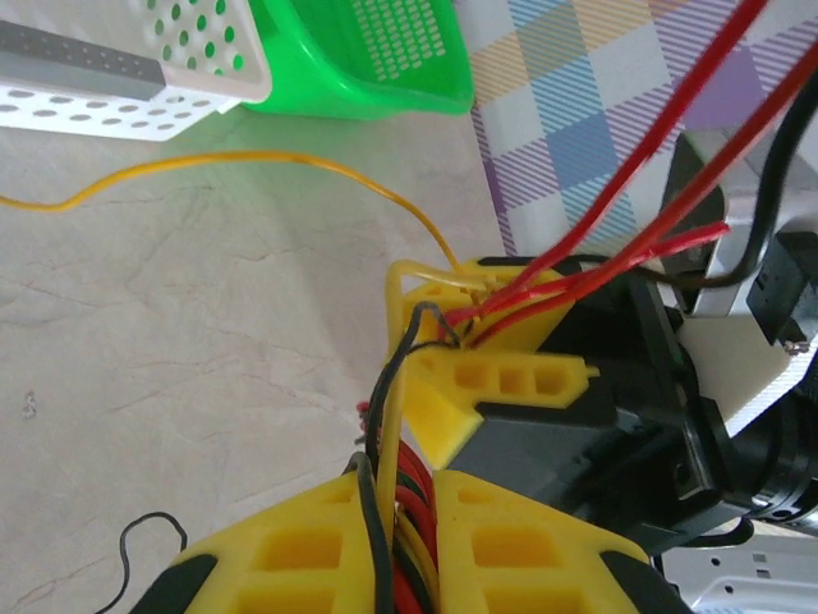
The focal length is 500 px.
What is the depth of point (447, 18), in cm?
45.6
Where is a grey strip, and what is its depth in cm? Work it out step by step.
Position in the image: (38, 56)
Edges: (75, 88), (84, 43)
Apparent span = √((84 − 75)² + (88 − 43)²) = 46 px
Real span ≈ 1.6 cm
Depth = focal length × real span ÷ apparent span = 500 × 1.6 ÷ 46 = 17.4 cm
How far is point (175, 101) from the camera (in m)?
0.236
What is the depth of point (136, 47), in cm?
28.1
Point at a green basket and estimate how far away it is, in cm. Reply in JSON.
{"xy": [359, 58], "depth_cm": 47.9}
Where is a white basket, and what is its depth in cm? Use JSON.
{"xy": [206, 45], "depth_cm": 26.4}
